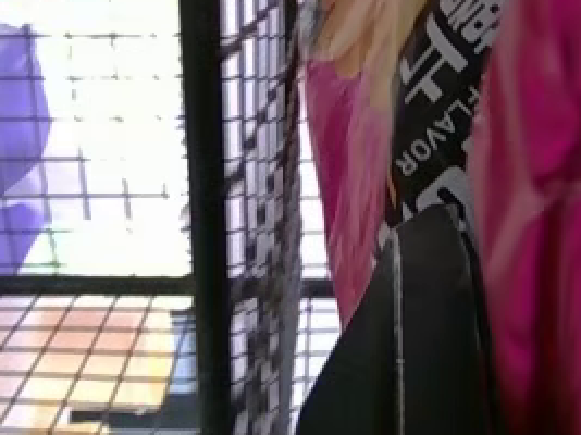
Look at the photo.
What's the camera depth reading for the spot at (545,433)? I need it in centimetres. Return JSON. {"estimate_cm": 6}
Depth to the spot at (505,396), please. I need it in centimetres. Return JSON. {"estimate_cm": 7}
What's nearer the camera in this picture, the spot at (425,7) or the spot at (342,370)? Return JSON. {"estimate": "spot at (342,370)"}
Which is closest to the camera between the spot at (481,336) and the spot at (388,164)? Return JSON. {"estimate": "spot at (481,336)"}
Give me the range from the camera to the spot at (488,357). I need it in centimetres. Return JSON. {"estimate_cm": 7}
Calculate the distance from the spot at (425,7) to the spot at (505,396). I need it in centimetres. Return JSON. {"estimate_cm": 5}
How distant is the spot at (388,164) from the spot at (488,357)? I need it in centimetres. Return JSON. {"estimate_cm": 5}
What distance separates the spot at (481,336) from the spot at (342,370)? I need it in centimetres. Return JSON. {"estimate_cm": 1}
